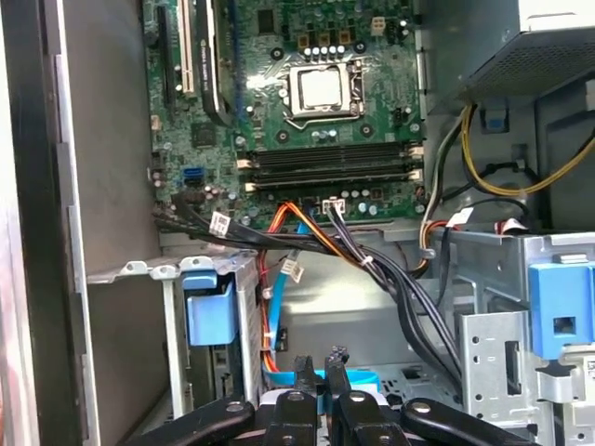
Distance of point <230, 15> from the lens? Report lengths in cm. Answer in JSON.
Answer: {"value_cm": 31.5}
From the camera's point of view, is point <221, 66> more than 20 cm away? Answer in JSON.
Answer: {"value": true}
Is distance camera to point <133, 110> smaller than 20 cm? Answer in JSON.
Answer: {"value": false}
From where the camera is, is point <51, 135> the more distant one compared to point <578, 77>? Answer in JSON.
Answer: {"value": false}
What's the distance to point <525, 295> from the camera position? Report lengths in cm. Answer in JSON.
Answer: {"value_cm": 18.9}
